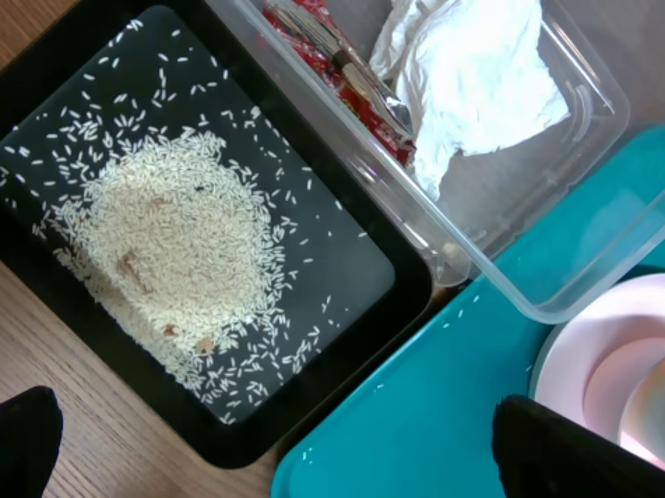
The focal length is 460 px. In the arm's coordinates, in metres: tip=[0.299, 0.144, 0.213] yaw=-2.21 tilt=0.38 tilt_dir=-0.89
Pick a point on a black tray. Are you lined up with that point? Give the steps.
Black tray: at (3, 106)
Going straight down, the gripper lands at: (246, 274)
Gap right in the picture ≈ -0.149 m
Gap up in the picture ≈ 0.106 m
Picture right, in the arm's axes = (cos(yaw), sin(yaw)) = (cos(-2.21), sin(-2.21)) = (-0.597, -0.803)
Picture up, in the arm's axes = (-sin(yaw), cos(yaw)) = (0.803, -0.597)
Move = gap right * picture right + gap up * picture up = -0.149 * (-0.597, -0.803) + 0.106 * (0.803, -0.597) = (0.174, 0.056) m
Target = tip + move = (0.299, 0.144) + (0.174, 0.056) = (0.473, 0.200) m
Distance to move = sqrt(0.174^2 + 0.056^2) = 0.183 m
Lined up (within 0.02 m)? 0.183 >= 0.02, so no
